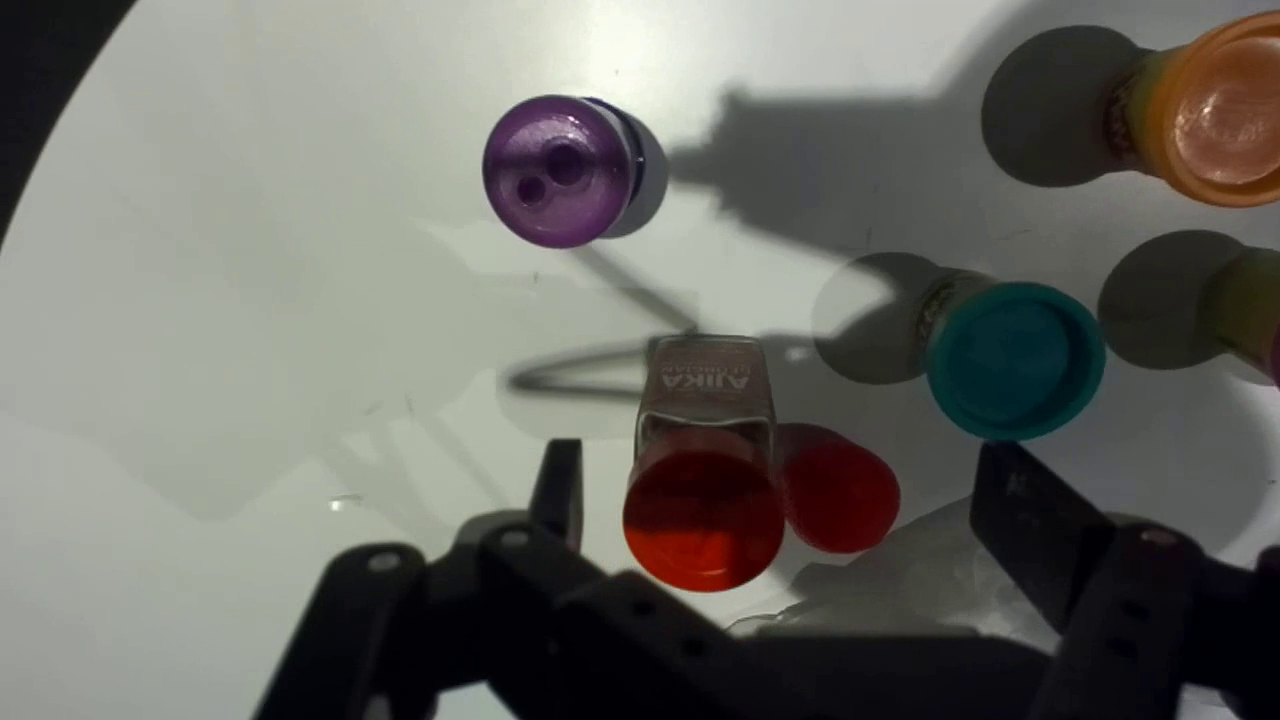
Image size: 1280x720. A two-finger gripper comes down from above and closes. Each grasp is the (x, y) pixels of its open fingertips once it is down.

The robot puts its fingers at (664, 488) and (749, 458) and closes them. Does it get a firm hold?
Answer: No

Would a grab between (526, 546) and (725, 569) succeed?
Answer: No

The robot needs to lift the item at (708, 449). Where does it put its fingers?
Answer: [[598, 466], [811, 477]]

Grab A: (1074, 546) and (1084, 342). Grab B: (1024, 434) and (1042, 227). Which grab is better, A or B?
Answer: B

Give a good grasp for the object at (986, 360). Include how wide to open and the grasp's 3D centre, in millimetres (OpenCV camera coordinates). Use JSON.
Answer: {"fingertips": [[906, 412], [1065, 254]], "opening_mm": 73, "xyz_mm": [116, -9, 252]}

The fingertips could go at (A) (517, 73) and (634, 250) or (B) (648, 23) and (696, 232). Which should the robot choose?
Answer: A

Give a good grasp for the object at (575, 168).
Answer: [[535, 66], [606, 262]]

